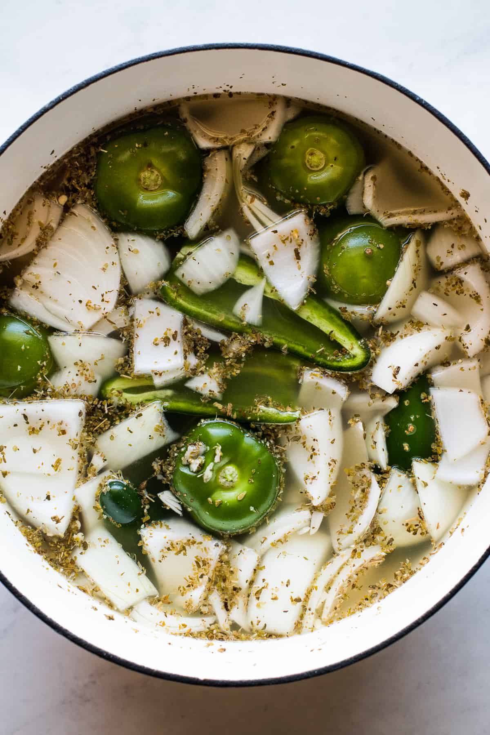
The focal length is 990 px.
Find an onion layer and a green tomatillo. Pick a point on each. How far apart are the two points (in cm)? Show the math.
Onion layer: at (72, 275), depth ≈ 42.4 cm
Green tomatillo: at (226, 477), depth ≈ 41.8 cm
Gap across the image ≈ 10.8 cm
Depth gap = 42.4 − 41.8 = 0.6 cm
Distance = √(gap across the image² + depth gap²) = √(10.8² + 0.6²) = 10.8 cm
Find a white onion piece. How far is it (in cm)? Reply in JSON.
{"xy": [353, 492], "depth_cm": 43.8}
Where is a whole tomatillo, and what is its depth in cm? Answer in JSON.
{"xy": [148, 177], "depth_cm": 40.8}
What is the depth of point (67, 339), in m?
0.43
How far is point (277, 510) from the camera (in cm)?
44.1
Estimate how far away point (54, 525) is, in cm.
42.6
